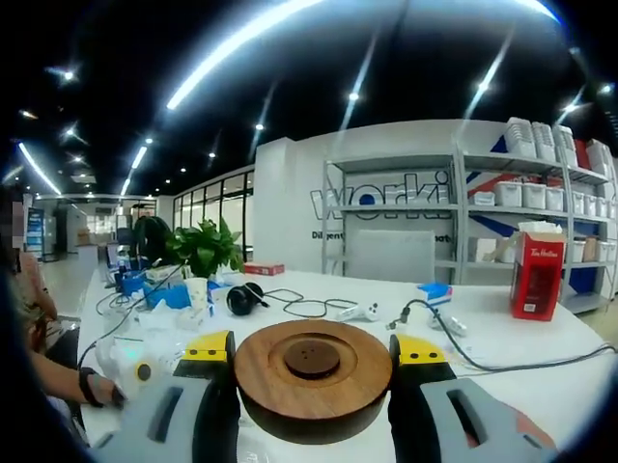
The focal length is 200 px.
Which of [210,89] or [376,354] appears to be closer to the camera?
[376,354]

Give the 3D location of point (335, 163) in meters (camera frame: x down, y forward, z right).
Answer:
(-0.853, 2.249, 0.191)

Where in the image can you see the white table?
(502, 338)

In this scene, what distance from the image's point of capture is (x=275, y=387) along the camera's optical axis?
0.062 meters

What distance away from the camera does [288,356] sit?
7.8cm

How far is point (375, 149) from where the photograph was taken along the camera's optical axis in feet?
8.327

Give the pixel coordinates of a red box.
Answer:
(536, 282)

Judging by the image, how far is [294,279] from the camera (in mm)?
1038

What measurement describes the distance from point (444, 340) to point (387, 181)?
2371 mm

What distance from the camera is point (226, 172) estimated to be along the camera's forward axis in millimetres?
4601

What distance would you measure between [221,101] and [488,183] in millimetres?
3552

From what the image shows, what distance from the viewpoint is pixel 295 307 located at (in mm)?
658

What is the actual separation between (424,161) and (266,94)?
2.093 m

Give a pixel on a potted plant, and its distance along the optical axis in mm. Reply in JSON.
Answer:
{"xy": [200, 252], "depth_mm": 669}

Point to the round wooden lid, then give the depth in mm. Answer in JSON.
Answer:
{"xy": [312, 371], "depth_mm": 68}

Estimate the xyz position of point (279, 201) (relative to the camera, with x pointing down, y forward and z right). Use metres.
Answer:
(-0.565, 3.088, -0.603)

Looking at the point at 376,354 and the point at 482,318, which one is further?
the point at 482,318

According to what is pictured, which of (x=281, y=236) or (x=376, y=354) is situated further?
(x=281, y=236)

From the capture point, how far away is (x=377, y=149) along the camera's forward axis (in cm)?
252.8

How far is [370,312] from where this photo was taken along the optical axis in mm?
533

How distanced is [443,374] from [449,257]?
2526mm
